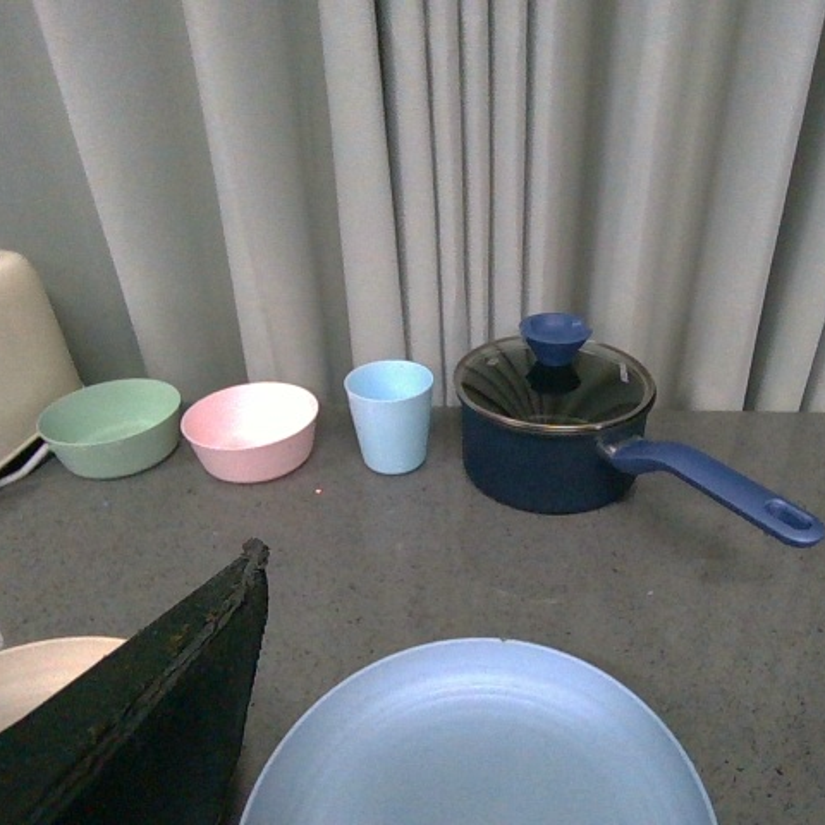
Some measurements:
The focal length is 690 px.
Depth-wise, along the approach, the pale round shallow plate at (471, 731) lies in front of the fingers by 0.17 meters.
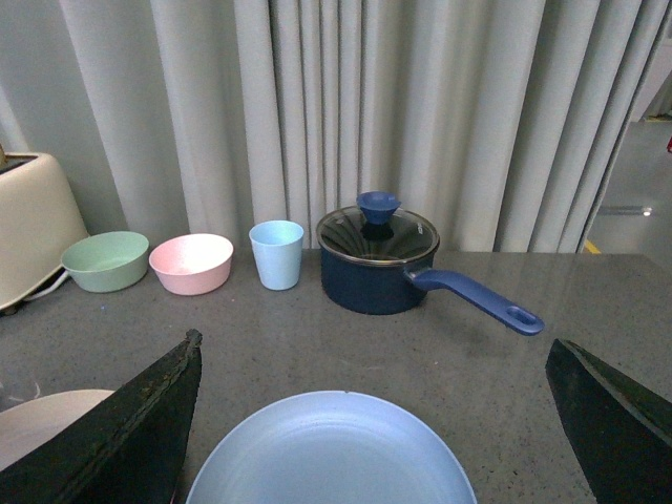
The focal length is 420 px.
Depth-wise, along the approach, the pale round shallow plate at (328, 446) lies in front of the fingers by 0.17 meters.
